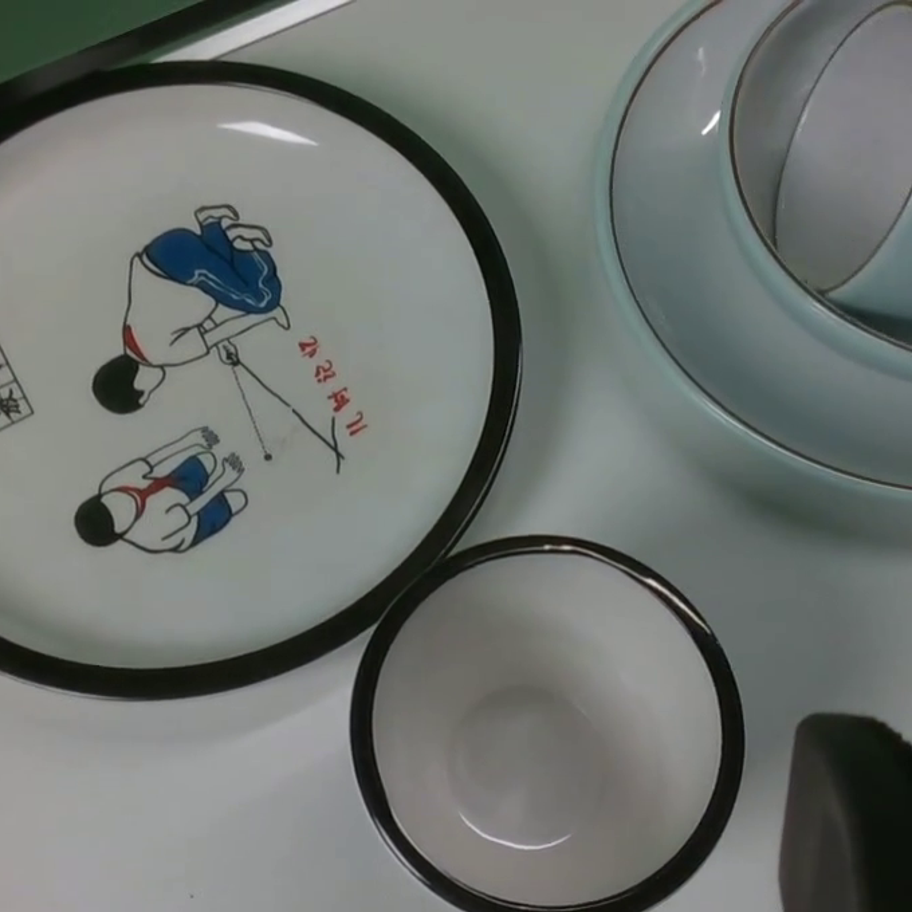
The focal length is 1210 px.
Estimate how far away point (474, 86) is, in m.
0.38
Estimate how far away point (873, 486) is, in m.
0.31
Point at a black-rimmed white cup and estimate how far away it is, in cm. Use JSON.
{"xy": [543, 706], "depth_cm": 30.5}
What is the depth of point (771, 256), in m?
0.30
